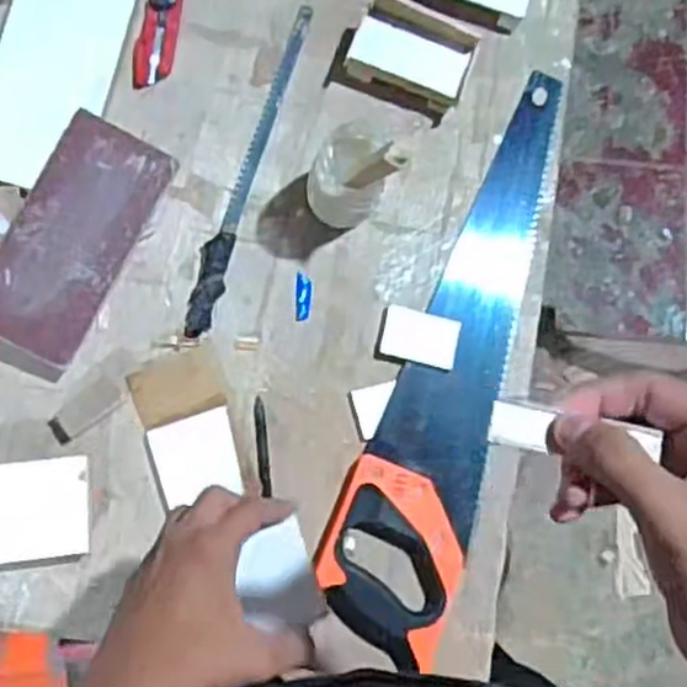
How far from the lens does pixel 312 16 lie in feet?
2.50

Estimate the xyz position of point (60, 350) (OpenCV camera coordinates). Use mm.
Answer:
(-223, 5, 681)

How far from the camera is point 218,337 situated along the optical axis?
719mm

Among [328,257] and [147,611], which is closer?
[147,611]

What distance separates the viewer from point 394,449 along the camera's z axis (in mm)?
719

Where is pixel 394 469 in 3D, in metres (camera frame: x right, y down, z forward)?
(0.042, 0.104, 0.701)

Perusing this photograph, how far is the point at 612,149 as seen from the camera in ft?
4.51

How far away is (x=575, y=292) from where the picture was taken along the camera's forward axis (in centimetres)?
134.9

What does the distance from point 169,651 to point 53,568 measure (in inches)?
10.21

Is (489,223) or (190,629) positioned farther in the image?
(489,223)

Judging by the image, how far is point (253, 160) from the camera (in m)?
0.74

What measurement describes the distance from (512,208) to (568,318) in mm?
631

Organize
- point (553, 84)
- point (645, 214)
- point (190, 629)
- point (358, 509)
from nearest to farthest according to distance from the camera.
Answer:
point (190, 629)
point (358, 509)
point (553, 84)
point (645, 214)

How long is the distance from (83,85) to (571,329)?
2.908ft

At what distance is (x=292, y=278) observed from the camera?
733mm

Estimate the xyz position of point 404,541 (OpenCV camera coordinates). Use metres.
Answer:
(0.050, 0.161, 0.695)

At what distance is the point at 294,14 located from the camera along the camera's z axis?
76.2cm

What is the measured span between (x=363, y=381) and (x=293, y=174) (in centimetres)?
19.3

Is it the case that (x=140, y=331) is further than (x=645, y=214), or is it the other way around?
(x=645, y=214)

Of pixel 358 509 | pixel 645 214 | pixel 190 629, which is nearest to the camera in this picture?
pixel 190 629

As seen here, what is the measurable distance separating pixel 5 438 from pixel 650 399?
0.53 meters

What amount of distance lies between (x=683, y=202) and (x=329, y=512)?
0.96 meters

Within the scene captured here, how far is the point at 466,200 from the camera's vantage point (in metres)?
0.76
